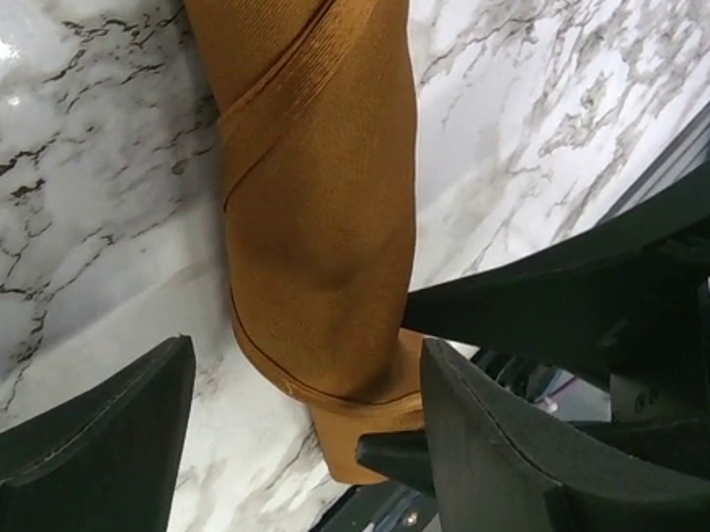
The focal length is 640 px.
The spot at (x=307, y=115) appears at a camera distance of 13.5 cm.
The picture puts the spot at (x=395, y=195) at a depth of 16.4 cm.
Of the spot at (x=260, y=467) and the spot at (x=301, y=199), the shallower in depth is the spot at (x=301, y=199).
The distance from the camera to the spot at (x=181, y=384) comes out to 13.4 cm.
